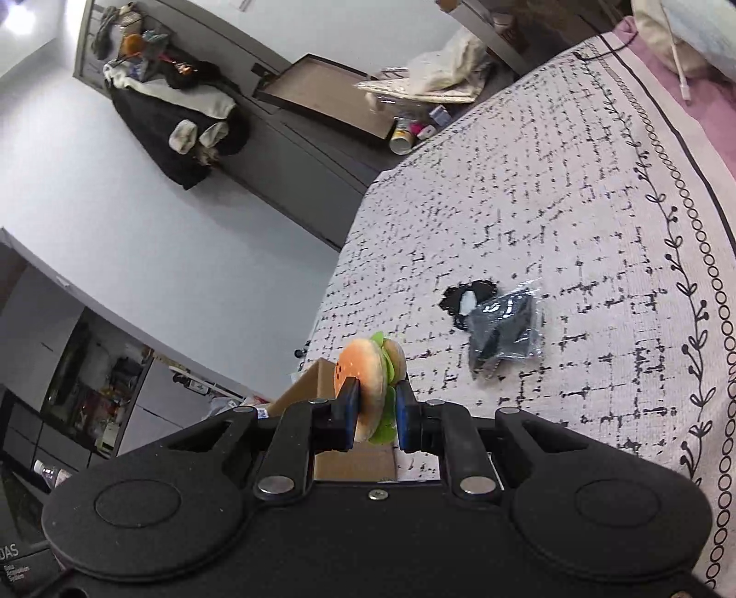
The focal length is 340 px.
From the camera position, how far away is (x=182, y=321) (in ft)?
4.261

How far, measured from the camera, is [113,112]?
111.5 centimetres

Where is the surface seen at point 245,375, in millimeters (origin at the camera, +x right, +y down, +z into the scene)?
(-588, 315, 1422)

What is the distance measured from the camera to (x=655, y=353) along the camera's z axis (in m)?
0.170

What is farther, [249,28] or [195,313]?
[195,313]

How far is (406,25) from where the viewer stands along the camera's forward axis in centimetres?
81.7

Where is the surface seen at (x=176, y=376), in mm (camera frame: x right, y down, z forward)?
(-1027, 367, 1506)

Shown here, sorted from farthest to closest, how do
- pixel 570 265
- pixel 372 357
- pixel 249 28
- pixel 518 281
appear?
1. pixel 249 28
2. pixel 518 281
3. pixel 570 265
4. pixel 372 357

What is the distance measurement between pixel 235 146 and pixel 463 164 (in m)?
1.174

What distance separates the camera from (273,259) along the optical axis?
165.7 centimetres

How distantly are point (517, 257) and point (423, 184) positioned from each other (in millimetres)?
340

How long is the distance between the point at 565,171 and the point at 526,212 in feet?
0.217

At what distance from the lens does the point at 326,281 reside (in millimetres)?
1825

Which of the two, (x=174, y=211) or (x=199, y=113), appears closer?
(x=199, y=113)

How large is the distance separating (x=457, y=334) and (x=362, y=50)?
107.4 cm

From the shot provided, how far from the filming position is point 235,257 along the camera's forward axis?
59.89 inches

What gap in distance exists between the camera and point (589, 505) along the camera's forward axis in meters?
0.044

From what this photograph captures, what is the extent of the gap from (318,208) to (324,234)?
193 mm

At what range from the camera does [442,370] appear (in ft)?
1.138

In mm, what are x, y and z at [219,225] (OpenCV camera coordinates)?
(-764, -379, 1499)

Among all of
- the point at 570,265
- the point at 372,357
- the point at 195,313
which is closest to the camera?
the point at 372,357

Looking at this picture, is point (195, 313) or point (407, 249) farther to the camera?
point (195, 313)

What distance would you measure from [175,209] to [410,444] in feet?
5.417
